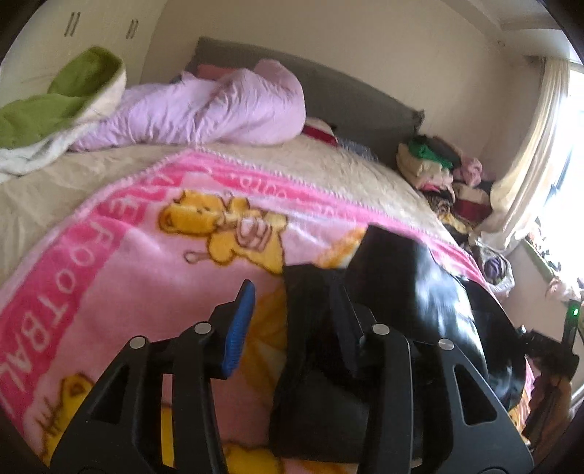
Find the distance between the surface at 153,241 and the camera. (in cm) 25.1cm
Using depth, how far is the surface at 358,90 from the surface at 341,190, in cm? 139.2cm
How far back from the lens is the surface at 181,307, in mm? 201mm
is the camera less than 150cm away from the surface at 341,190 yep
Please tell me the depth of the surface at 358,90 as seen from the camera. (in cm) 157.0cm
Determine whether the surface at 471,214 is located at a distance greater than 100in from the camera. nope
